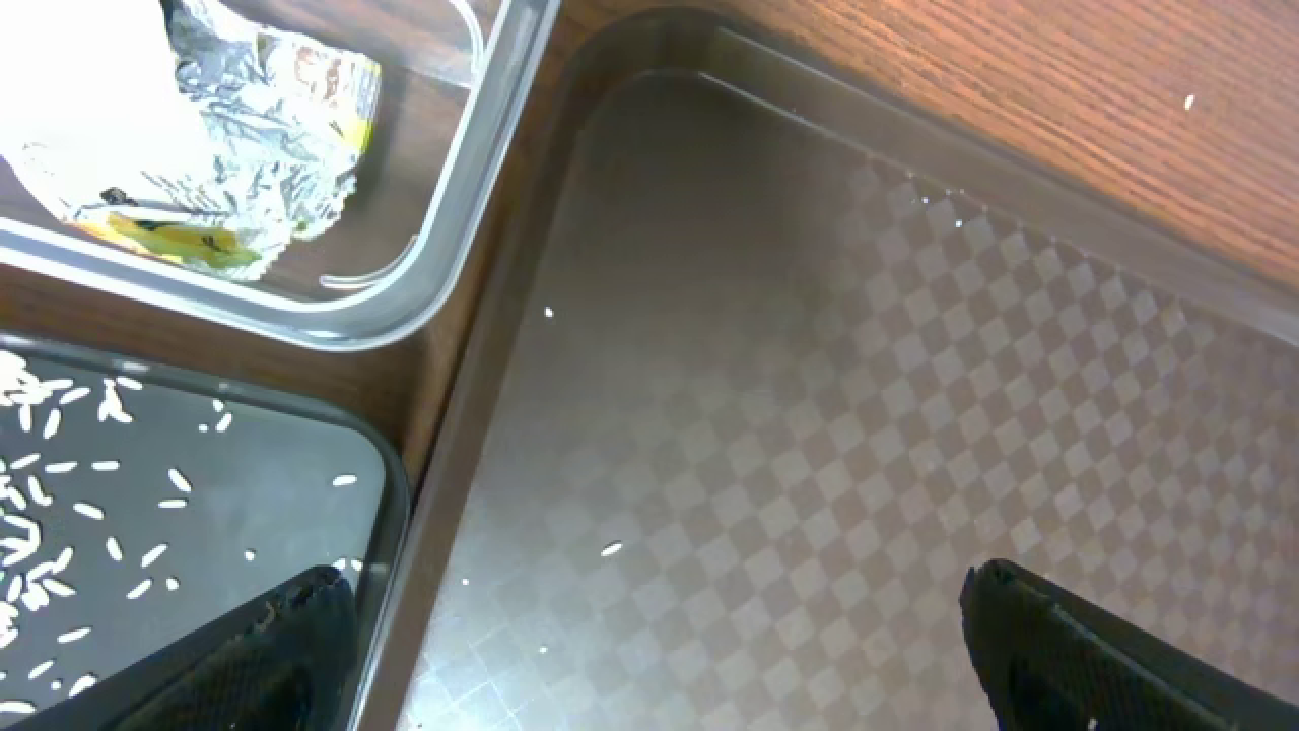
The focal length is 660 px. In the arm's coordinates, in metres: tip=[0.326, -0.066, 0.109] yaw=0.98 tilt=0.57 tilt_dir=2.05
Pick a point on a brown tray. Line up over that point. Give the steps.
Brown tray: pixel (855, 368)
Spot straight below the gripper: (540, 487)
Gap right in the image ≈ 0.112 m
Gap up in the image ≈ 0.040 m
Image right, in the arm's axes = (cos(yaw), sin(yaw)) = (cos(0.98), sin(0.98)) = (0.557, 0.830)
Image up, in the arm's axes = (-sin(yaw), cos(yaw)) = (-0.830, 0.557)
Move = gap right × image right + gap up × image up = 0.112 × (0.557, 0.830) + 0.040 × (-0.830, 0.557) = (0.029, 0.115) m
Target = tip + move = (0.326, -0.066) + (0.029, 0.115) = (0.355, 0.049) m
Distance to move = √(0.029² + 0.115²) = 0.119 m
Already lined up (within 0.02 m)? 0.119 ≥ 0.02, so no
